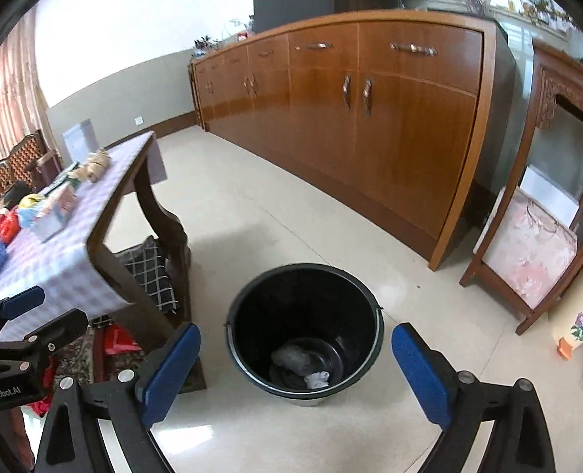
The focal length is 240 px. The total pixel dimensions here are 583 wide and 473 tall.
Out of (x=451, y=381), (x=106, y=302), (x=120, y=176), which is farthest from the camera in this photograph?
(x=120, y=176)

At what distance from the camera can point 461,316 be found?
55.7 cm

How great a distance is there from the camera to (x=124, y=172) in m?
0.33

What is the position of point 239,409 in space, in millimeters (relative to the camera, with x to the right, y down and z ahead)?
(-119, 381, 430)

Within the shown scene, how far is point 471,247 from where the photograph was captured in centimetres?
76.4

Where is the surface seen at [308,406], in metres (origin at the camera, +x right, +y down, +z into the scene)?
(0.036, 0.366, 0.430)

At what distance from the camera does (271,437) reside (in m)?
0.38

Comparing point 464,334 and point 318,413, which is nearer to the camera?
point 318,413

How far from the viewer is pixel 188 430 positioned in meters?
0.38

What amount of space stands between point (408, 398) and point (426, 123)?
2.246 feet

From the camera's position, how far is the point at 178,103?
2242 millimetres

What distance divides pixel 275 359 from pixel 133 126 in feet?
9.12

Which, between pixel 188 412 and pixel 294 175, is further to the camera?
pixel 294 175

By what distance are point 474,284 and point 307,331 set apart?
59.1 cm

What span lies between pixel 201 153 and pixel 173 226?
1.16m

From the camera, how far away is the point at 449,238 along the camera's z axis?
1.973 ft

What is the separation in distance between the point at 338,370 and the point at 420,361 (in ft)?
1.59

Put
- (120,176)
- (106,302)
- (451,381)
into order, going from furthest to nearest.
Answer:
(120,176) > (106,302) > (451,381)

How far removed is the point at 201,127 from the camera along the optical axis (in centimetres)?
225.7

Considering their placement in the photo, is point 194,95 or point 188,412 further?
point 194,95

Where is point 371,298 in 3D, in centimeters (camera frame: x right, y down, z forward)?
(12.9, 9.8, 36.6)

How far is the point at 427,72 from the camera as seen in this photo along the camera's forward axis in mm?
438

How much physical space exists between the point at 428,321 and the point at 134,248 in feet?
3.04
